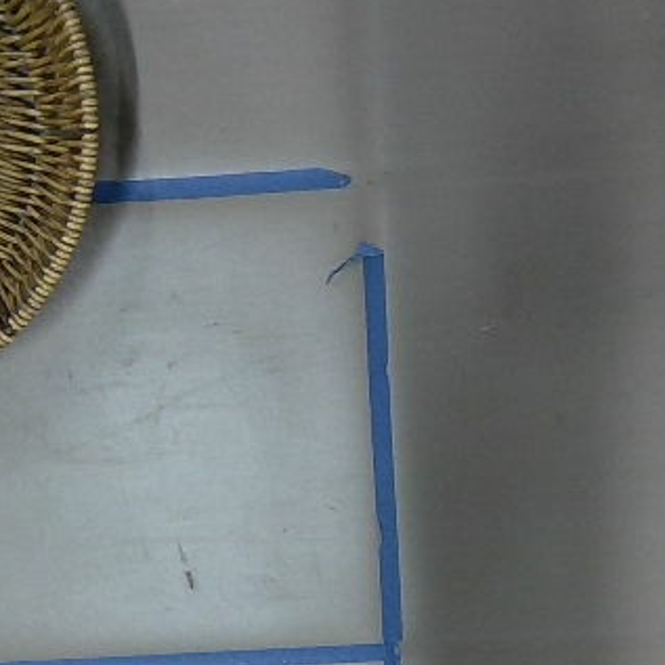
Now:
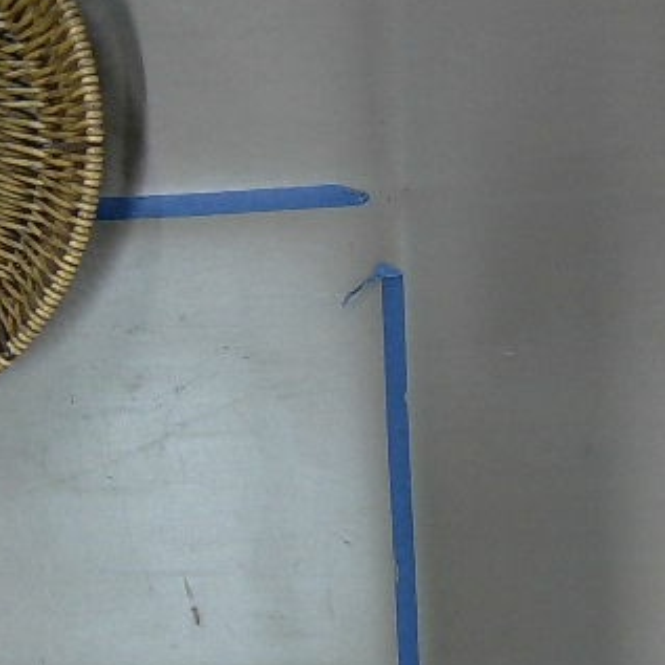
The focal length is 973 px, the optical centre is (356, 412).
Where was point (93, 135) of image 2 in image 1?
[88, 122]
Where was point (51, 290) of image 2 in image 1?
[50, 269]
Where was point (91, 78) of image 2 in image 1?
[86, 68]
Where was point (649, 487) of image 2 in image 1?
[618, 454]
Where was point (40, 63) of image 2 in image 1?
[37, 54]
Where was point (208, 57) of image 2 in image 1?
[197, 47]
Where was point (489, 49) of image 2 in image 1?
[464, 38]
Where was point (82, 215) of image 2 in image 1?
[79, 198]
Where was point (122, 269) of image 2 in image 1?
[117, 250]
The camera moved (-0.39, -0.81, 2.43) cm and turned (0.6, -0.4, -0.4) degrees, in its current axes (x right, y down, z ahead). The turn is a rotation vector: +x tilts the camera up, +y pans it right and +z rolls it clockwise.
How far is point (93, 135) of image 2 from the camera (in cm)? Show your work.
Same point in image 1: (88, 122)
Lens distortion: small
Without the rotation = (88, 122) rotated by (-0.6, 0.4, 0.4) degrees = (98, 132)
Shift in x = 98 − 93 = 5 px, too small to triangulate
Depth by eye ≈ 39.0 cm
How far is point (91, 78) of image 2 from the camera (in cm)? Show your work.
Same point in image 1: (86, 68)
Lens distortion: small
Without the rotation = (86, 68) rotated by (-0.6, 0.4, 0.4) degrees = (97, 78)
Shift in x = 97 − 91 = 6 px, too small to triangulate
Depth by eye ≈ 38.4 cm
